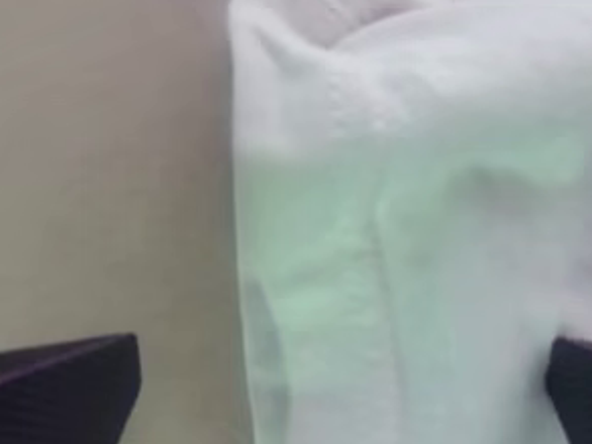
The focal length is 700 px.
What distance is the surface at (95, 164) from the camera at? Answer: ~5in
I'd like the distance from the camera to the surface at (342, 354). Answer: ~5in
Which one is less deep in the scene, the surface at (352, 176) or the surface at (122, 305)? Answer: the surface at (352, 176)
